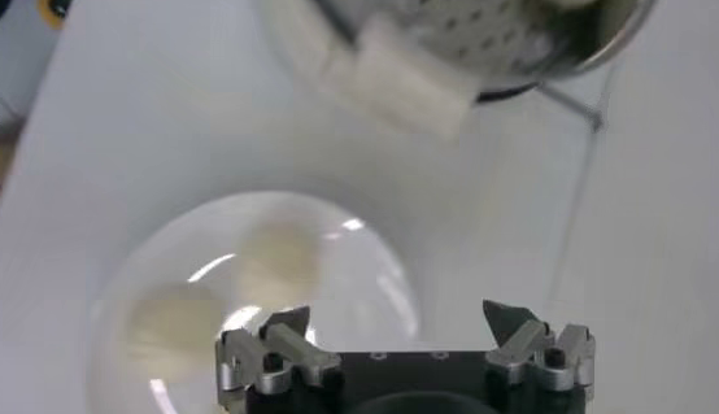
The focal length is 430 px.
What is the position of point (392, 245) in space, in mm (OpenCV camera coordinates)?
(37, 43, 470)

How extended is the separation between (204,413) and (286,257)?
0.165m

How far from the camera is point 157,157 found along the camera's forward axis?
39.4 centimetres

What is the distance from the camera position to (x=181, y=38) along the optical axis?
398 millimetres

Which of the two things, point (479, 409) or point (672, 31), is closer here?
point (479, 409)

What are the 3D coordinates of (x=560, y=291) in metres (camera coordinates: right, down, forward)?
(0.265, 0.111, 0.548)

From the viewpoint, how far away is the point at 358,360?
16.0 centimetres

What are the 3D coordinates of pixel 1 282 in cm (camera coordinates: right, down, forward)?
(-29.1, 6.2, 35.8)

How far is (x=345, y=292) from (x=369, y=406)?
31.6 cm

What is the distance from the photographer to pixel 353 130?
0.454 metres

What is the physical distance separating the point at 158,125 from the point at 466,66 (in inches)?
10.93

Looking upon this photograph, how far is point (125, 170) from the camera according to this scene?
15.17 inches

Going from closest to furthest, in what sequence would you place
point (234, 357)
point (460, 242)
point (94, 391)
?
point (234, 357) < point (94, 391) < point (460, 242)

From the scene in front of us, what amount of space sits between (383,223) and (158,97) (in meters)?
0.248

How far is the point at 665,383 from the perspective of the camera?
24.29 inches

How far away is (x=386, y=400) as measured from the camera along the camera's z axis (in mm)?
136

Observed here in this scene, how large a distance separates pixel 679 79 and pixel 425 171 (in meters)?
0.448

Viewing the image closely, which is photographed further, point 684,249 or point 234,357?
point 684,249

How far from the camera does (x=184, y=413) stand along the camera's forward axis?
400mm

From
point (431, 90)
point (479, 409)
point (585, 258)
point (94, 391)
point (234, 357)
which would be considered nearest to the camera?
point (479, 409)

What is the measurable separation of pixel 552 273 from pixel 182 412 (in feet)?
1.484

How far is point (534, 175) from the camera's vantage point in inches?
20.91

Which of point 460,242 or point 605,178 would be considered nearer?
point 460,242
